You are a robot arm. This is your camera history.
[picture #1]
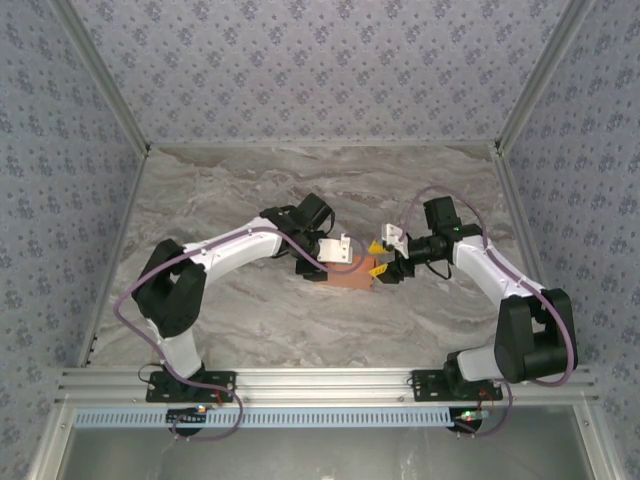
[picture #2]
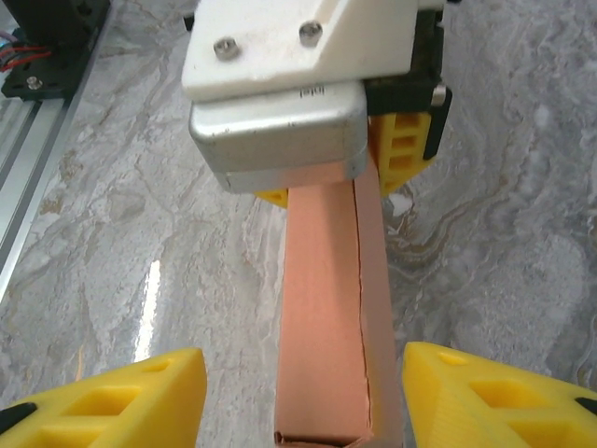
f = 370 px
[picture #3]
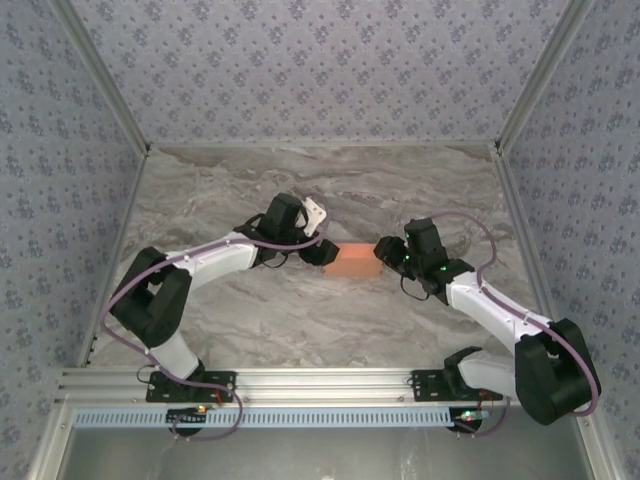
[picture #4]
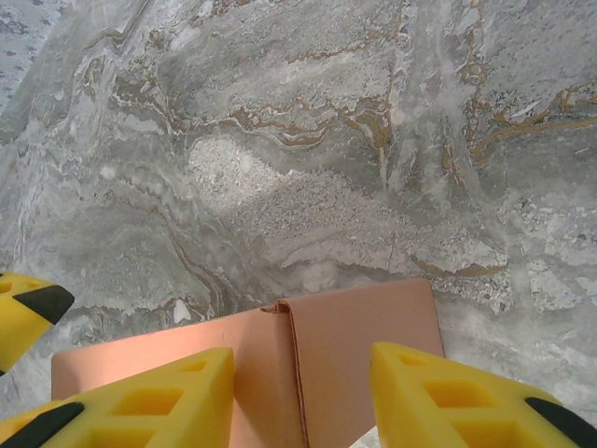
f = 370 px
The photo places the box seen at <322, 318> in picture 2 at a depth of 13.1 cm.
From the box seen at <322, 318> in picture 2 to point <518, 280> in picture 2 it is 18.6 cm.
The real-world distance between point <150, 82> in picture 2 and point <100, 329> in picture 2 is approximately 26.4 cm.
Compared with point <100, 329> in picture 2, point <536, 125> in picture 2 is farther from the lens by 9.6 cm.
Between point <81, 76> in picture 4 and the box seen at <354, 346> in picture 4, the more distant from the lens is point <81, 76> in picture 4.
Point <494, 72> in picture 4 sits 15.4 cm from the camera.
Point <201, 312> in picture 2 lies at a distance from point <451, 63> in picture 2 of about 35.5 cm.
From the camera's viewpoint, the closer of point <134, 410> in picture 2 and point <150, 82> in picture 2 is point <134, 410> in picture 2.
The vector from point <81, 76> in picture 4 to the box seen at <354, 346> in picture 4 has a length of 45.9 cm.
